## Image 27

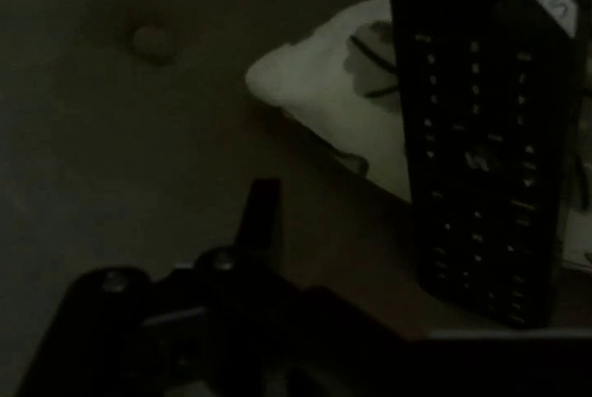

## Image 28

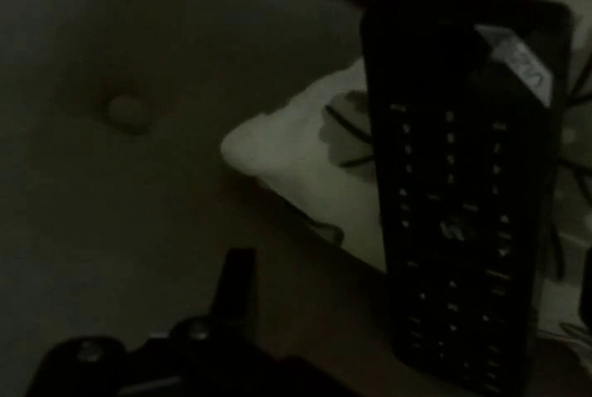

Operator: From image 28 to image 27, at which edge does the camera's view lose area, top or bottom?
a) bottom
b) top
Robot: b
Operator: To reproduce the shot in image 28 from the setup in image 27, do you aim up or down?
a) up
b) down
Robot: a
